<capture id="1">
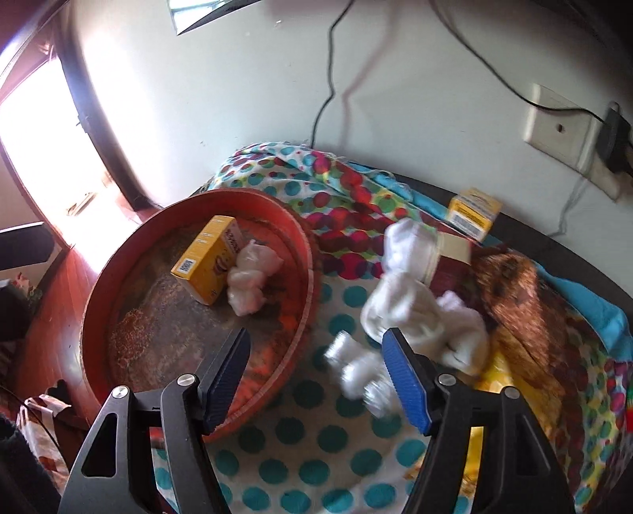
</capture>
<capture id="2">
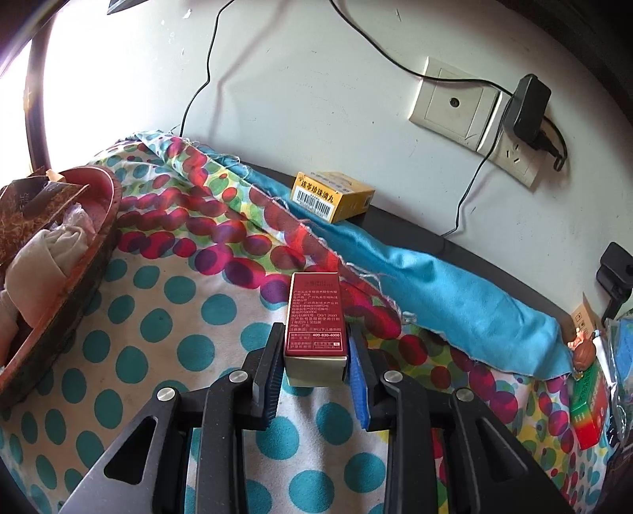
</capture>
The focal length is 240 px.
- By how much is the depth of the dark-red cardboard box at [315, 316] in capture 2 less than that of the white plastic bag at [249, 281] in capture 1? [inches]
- 4.2 inches
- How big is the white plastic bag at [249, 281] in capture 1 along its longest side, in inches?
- approximately 2.9 inches
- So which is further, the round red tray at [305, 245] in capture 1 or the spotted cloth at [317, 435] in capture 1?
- the round red tray
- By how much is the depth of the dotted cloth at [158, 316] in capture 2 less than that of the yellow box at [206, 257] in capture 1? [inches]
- 3.5 inches
